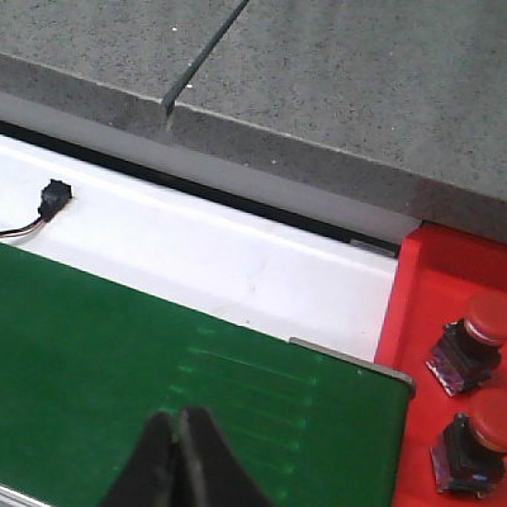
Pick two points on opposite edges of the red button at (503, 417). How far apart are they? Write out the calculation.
Real size ≈ 3.6 cm
Edge pixels: (503, 389), (503, 451)
Size in the image = 451 − 389 = 62 px
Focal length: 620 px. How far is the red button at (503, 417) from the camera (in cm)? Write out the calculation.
Depth = focal length × real size ÷ size in the image = 620 × 3.6 ÷ 62 = 36.0 cm
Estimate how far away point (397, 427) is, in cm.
35.4
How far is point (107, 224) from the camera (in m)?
0.54
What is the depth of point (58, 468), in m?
0.33
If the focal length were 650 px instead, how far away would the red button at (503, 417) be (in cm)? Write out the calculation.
Depth = focal length × real size ÷ size in the image = 650 × 3.6 ÷ 62 = 37.7 cm
